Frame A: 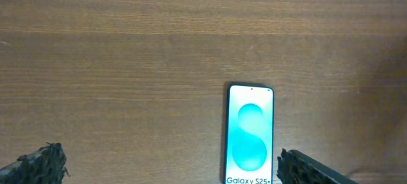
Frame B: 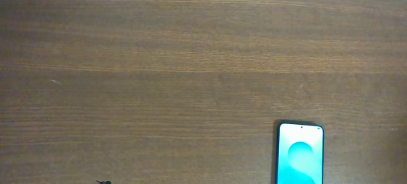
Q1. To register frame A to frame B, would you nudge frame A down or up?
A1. down

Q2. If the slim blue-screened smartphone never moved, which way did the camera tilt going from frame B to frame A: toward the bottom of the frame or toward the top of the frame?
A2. toward the bottom of the frame

